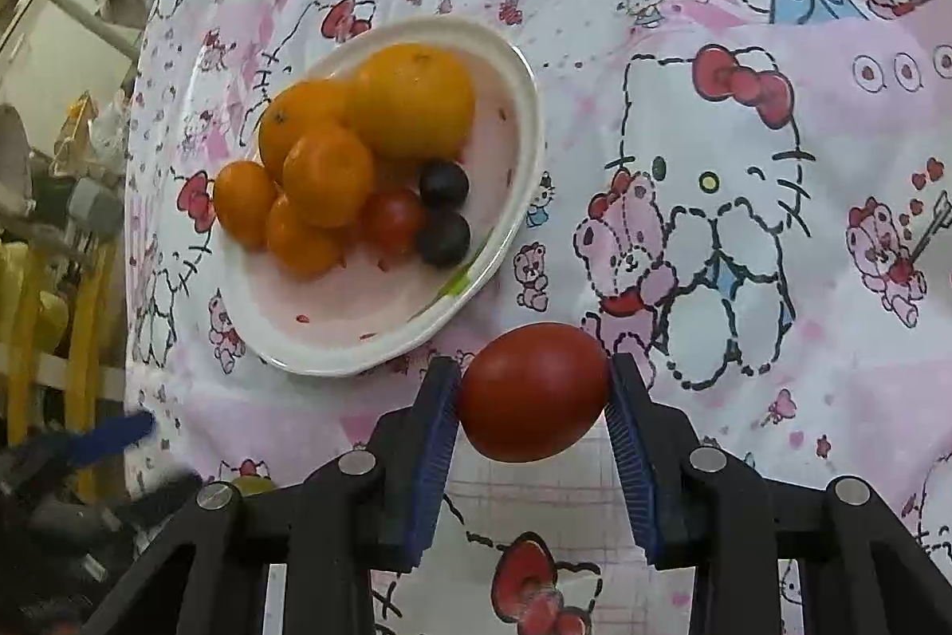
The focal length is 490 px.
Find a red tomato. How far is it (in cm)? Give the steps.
Position in the image: (533, 391)
Edge pixels: (462, 424), (608, 359)
Size in the image = √((608 - 462)² + (424 - 359)²) = 160 px
Physical size ≈ 3.9 cm
Depth = focal length × physical size / size in the image = 490 × 3.9 / 160 = 11.9 cm
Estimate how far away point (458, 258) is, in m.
0.205
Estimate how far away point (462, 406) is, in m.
0.110
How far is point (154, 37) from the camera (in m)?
0.346
